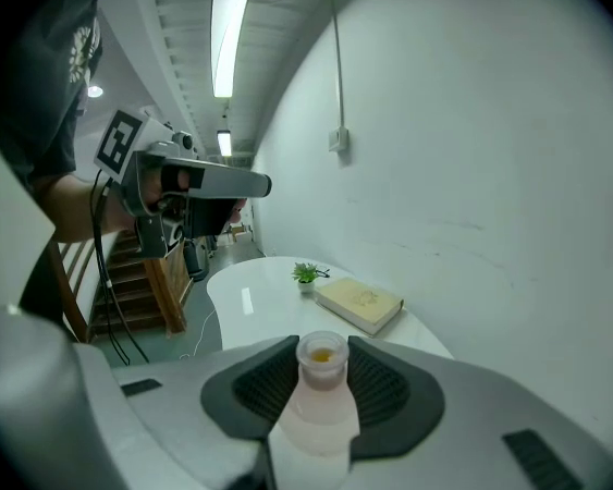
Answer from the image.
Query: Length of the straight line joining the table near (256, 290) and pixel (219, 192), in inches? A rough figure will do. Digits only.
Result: 21
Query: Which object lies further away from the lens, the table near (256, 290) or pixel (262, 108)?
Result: pixel (262, 108)
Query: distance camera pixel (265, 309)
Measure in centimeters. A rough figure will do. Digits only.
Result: 49
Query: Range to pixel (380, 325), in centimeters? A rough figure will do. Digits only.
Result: 34
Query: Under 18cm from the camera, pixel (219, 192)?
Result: Yes
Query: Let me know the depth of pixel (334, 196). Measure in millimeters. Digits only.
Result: 769
